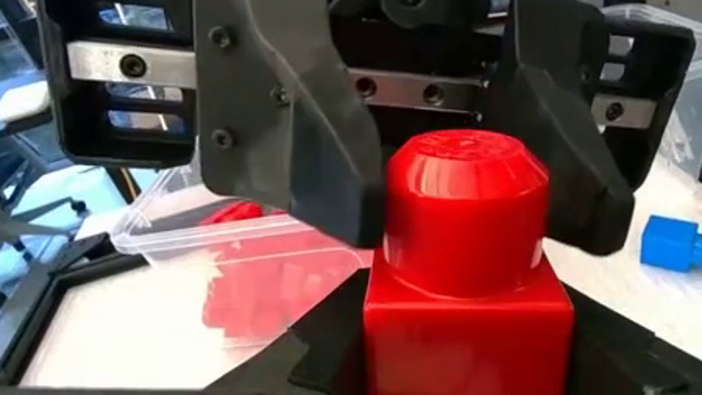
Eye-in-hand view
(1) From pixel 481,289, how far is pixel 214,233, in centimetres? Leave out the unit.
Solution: 31.8
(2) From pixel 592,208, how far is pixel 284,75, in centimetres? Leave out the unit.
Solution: 5.8
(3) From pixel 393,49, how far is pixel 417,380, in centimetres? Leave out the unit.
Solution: 9.6
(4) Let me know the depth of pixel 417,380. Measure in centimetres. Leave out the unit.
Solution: 7.8
